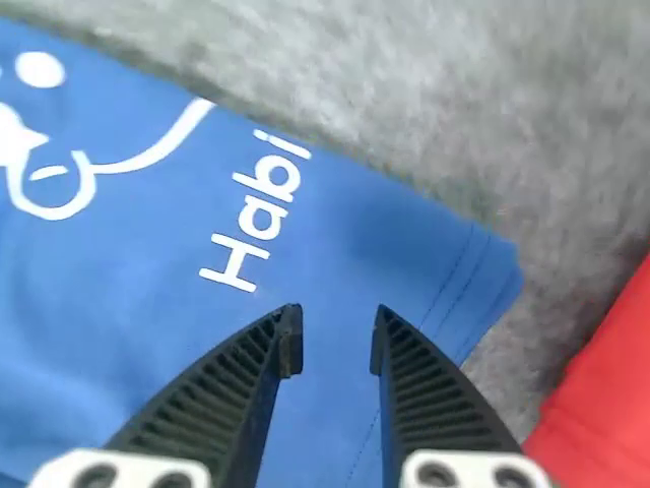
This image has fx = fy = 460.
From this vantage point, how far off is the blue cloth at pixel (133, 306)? about 16.8 centimeters
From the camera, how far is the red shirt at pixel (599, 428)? about 13.5 centimeters
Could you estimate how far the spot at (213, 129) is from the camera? about 15.6 centimeters
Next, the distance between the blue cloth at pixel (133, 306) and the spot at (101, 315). about 1.2 centimeters
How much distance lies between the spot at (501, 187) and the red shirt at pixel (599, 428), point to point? about 8.2 centimeters
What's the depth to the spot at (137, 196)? about 16.1 centimeters
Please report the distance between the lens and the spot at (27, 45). about 15.2 centimeters
